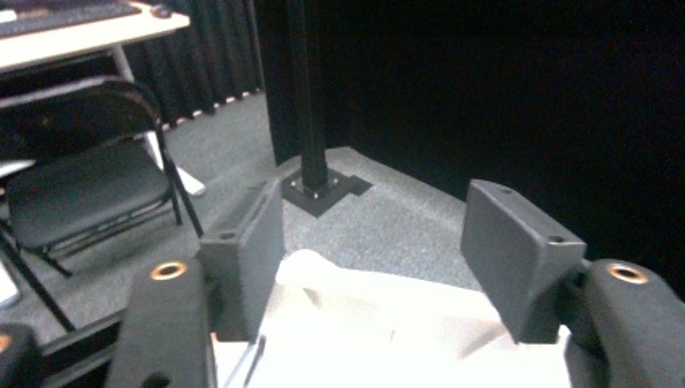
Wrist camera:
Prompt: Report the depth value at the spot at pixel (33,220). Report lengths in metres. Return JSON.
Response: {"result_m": 0.857}

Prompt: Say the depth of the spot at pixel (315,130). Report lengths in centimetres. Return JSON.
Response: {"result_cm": 136.1}

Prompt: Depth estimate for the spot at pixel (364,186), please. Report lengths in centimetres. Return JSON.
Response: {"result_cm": 156.0}

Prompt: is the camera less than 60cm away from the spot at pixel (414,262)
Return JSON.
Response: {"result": false}

